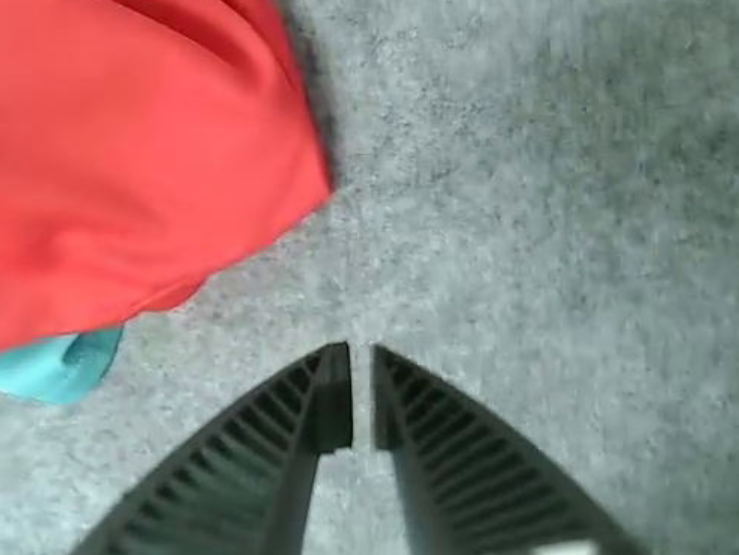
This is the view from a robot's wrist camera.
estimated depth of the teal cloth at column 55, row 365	0.240 metres
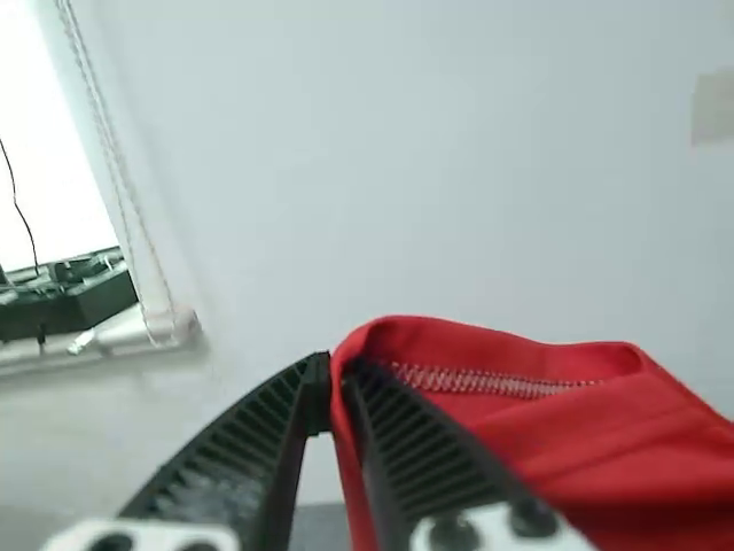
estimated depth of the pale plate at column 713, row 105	0.455 metres
